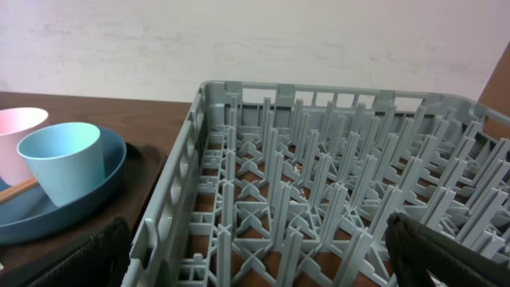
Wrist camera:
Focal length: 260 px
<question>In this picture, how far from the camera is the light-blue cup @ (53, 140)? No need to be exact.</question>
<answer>around 30cm</answer>
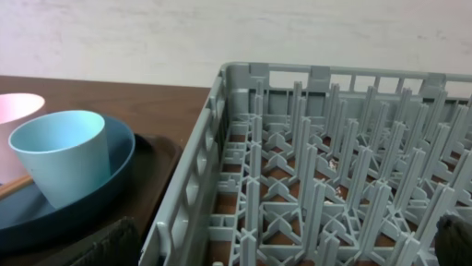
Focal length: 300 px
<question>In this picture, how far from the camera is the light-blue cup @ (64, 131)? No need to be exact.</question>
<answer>around 31cm</answer>
